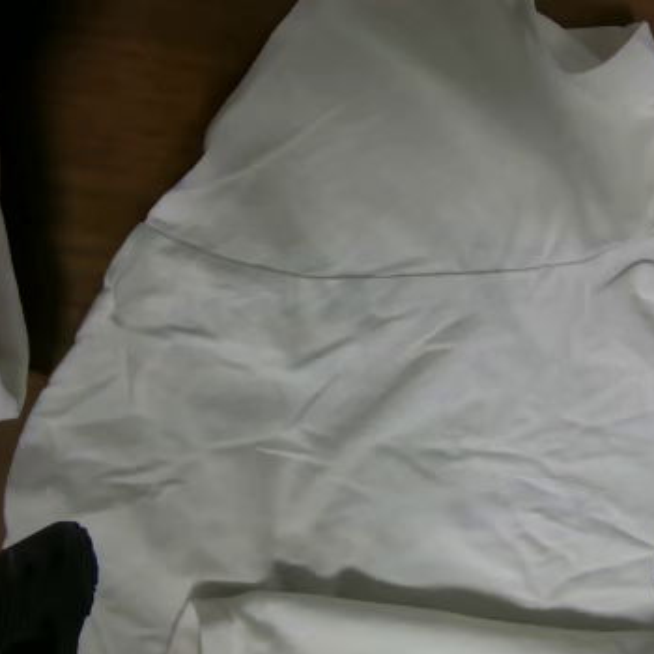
Verify: TCP axis passes within 4 centimetres of the white fabric at [477, 339]. -> No.
How far away along the pointing direction is the white fabric at [477, 339] from the gripper fingertips? Tell me briefly. -> Still 15.3 centimetres.
